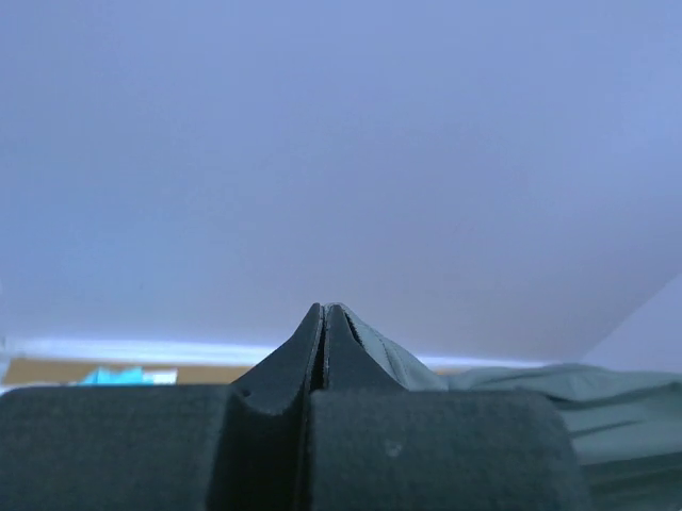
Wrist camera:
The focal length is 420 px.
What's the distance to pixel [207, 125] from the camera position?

17.9 in

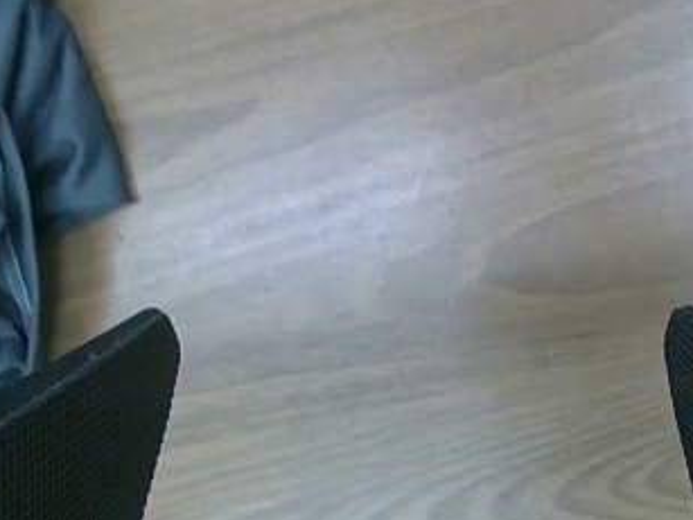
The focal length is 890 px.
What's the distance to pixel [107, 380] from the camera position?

5.0 in

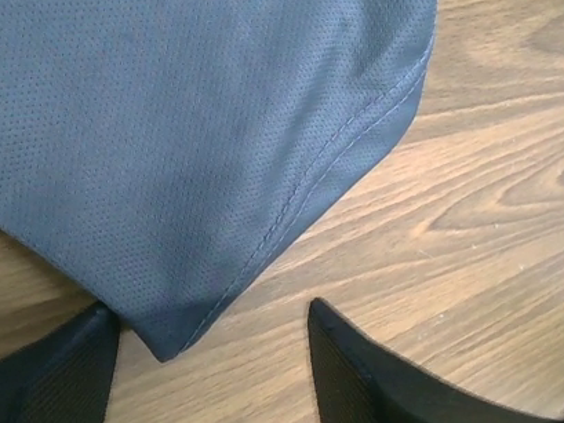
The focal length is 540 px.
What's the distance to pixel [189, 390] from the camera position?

6.8 in

